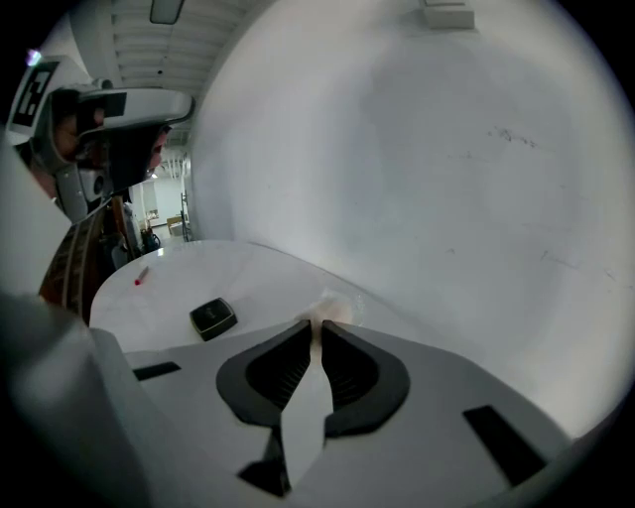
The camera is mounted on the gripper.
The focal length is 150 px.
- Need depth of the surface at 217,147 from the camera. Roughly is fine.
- roughly 764 millimetres
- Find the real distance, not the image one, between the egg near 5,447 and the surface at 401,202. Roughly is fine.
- I can't answer that: there isn't an egg in the photo.
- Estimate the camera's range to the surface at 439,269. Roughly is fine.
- roughly 213 millimetres
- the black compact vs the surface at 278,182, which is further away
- the surface at 278,182
